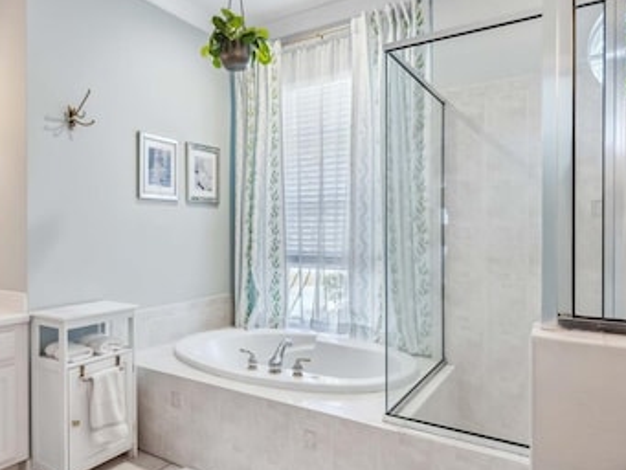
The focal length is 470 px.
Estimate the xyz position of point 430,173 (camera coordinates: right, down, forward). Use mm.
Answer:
(617, -336, 2630)

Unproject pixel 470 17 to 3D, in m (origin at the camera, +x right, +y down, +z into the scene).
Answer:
(0.88, -1.25, 2.78)

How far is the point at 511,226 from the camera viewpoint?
8.12ft

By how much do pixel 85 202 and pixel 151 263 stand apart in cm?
65

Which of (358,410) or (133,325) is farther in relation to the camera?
(133,325)

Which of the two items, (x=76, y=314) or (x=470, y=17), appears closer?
(x=76, y=314)

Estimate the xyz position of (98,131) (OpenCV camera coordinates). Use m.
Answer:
(-1.31, -0.63, 2.71)

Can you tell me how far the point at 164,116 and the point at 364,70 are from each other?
4.61ft

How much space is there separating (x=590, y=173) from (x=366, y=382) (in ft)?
4.51

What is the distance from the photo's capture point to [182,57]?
10.9 feet

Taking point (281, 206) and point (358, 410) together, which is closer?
point (358, 410)

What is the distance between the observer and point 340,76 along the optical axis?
130 inches

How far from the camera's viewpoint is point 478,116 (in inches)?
103

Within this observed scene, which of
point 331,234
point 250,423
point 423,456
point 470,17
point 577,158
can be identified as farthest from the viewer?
point 331,234

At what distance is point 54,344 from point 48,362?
0.30 feet

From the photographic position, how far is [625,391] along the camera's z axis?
1043 millimetres

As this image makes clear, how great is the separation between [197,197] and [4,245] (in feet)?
4.55

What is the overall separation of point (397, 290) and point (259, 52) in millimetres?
1480

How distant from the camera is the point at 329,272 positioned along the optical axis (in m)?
3.39

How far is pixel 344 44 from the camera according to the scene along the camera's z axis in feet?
10.8

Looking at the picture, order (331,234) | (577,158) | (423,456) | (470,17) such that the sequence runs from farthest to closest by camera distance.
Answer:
(331,234), (470,17), (423,456), (577,158)

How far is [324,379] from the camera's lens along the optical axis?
2.39 metres

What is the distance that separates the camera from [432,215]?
2.62 m
